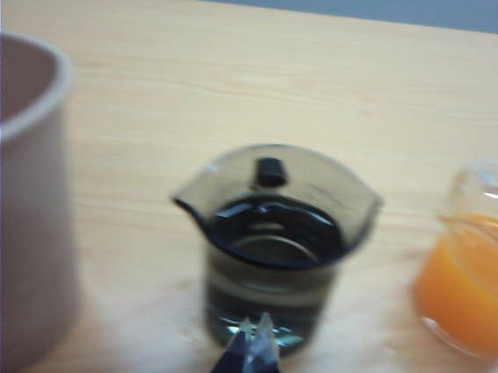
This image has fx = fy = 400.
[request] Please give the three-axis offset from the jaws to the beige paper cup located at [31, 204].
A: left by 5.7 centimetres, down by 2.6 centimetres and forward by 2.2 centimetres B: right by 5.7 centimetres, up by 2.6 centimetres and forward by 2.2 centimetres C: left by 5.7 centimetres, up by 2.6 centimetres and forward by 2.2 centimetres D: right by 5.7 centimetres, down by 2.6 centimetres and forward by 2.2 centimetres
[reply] C
